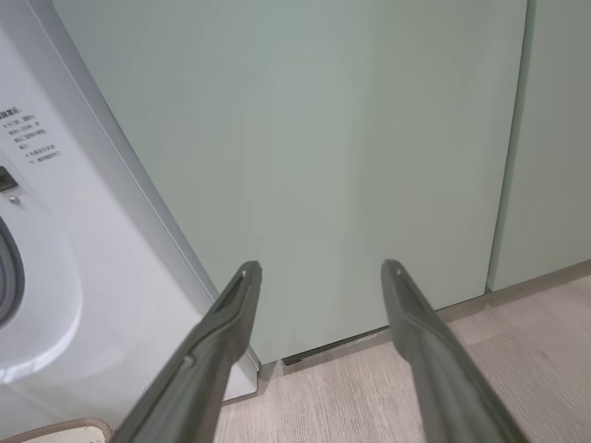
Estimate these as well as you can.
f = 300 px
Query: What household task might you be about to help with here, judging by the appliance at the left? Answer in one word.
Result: Laundry
Query: What depth would a depth sensor at the camera report for the pale green cabinets near x=324, y=123? (in meters)
Result: It's 0.332 m away.
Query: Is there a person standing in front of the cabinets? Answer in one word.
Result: No
Query: Let me know the depth of the surface at x=386, y=119. (in meters)
Result: 0.339 m, roughly.
Query: what depth is the surface at x=285, y=379 at
(in meters)
Result: It's roughly 0.594 m from the lens.
Query: Can you measure the surface at x=567, y=208 to the pale green cabinets near x=324, y=123? (in meters)
Result: Approximately 0.430 m.
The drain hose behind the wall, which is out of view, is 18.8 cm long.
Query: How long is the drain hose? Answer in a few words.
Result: 18.8 cm long
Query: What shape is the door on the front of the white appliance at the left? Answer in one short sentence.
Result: The door is round.
